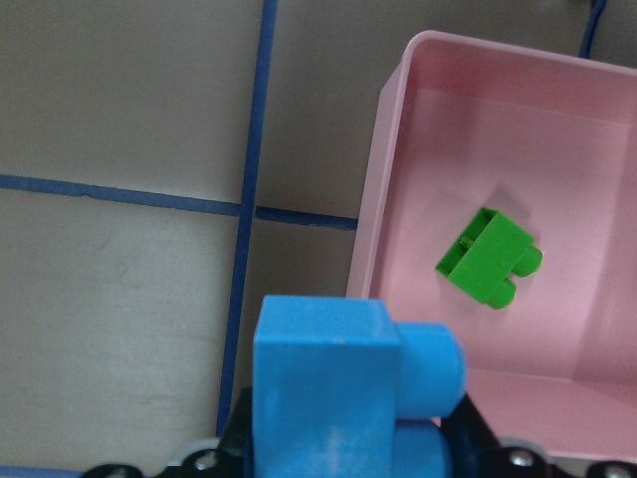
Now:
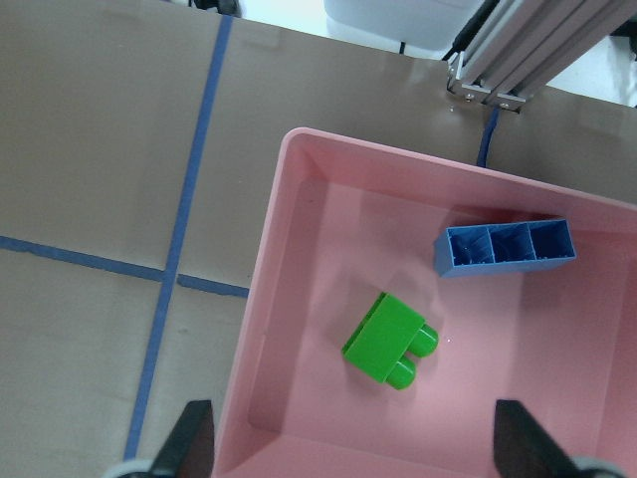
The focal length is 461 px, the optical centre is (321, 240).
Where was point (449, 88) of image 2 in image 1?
out of view
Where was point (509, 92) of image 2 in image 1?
out of view
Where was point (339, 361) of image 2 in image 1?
[433, 283]
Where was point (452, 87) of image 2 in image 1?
out of view
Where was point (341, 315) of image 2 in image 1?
[435, 237]
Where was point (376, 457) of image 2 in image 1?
[473, 373]
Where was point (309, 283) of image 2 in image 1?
[399, 206]
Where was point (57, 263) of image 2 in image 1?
[119, 205]
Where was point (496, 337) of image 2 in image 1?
[594, 247]
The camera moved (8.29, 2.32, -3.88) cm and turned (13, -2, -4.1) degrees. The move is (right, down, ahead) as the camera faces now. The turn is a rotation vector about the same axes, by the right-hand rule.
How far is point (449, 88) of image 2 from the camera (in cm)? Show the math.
Match in image 1: out of view, so can't triangulate
Estimated depth: about 40.5 cm
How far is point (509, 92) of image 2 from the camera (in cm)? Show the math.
Match in image 1: out of view, so can't triangulate
Estimated depth: about 38.9 cm
